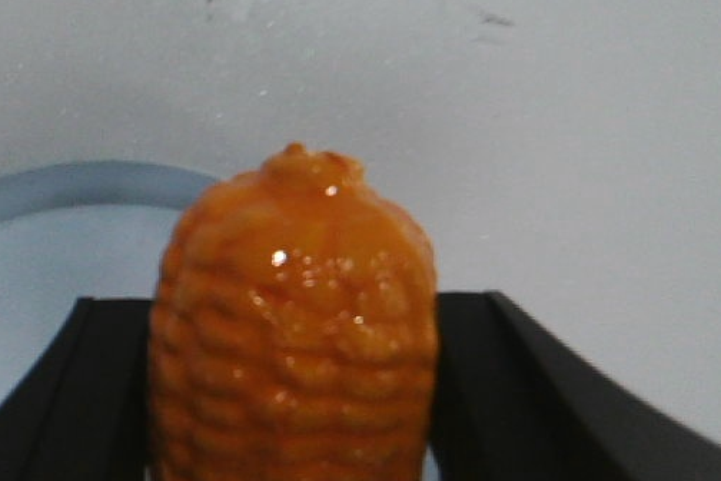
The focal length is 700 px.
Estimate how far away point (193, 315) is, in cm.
9.3
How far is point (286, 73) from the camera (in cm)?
21.0
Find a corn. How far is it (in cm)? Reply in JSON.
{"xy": [293, 342], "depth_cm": 8.8}
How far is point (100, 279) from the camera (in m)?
0.201
